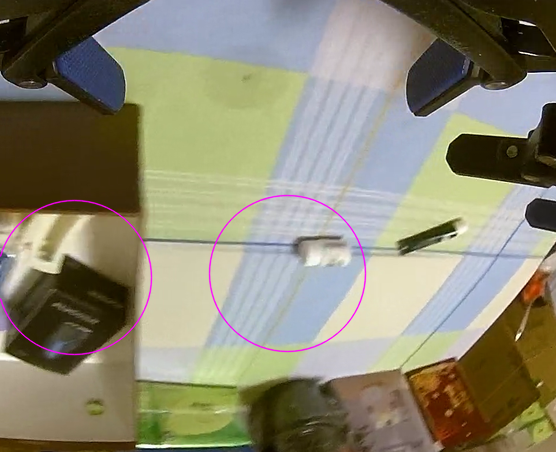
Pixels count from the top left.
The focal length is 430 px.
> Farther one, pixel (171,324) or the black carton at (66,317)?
pixel (171,324)
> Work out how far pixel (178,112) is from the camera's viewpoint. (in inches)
about 11.8 inches
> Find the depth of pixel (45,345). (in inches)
about 14.4 inches
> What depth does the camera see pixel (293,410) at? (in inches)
about 22.9 inches
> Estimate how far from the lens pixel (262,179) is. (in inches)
about 14.2 inches
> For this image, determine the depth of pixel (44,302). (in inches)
about 13.0 inches
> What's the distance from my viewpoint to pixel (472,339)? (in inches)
about 28.2 inches
